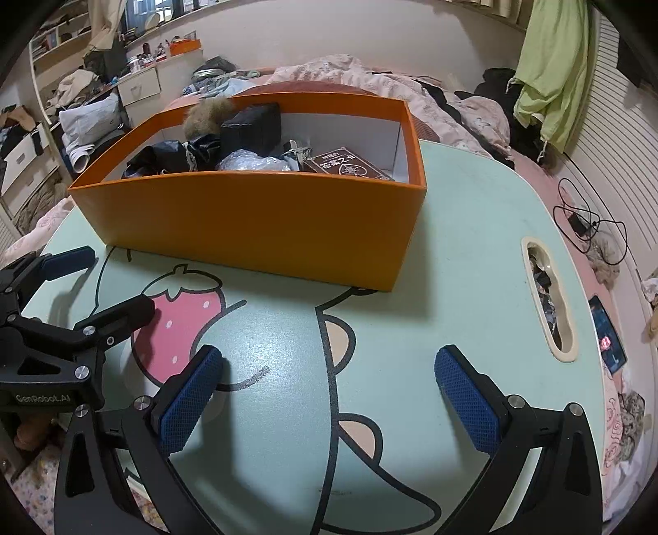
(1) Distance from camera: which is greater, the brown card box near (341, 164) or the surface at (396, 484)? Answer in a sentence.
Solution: Depth comparison of the brown card box near (341, 164) and the surface at (396, 484): the farther is the brown card box near (341, 164).
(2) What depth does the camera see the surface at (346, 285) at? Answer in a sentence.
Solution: From the lens, the surface at (346, 285) is about 0.135 m away.
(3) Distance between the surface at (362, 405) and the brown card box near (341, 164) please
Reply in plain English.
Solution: Straight-line distance, the surface at (362, 405) to the brown card box near (341, 164): 0.150 m.
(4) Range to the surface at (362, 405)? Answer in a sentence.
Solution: The surface at (362, 405) lies at roughly 0.099 m from the camera.
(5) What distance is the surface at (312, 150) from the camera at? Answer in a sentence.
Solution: The surface at (312, 150) appears at a camera distance of 0.188 m.
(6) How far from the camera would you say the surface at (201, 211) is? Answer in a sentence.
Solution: From the lens, the surface at (201, 211) is about 0.107 m away.
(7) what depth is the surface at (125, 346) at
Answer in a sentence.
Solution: The camera sees the surface at (125, 346) at a depth of 0.110 m.
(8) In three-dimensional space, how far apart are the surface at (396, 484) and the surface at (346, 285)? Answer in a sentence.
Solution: The real-world distance between the surface at (396, 484) and the surface at (346, 285) is approximately 0.103 m.
